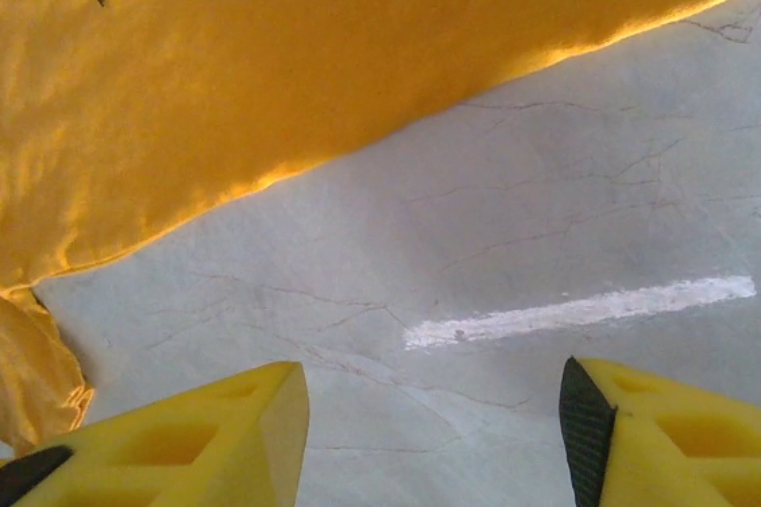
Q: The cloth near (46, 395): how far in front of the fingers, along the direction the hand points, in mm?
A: 170 millimeters
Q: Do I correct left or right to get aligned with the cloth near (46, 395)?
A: Left
